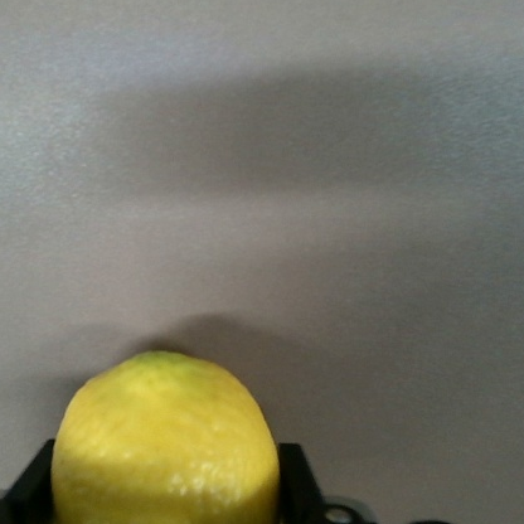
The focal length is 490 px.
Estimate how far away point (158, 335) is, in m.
0.155
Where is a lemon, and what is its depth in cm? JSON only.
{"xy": [165, 462], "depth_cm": 11.3}
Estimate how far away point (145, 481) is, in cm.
11.2
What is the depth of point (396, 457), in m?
0.164
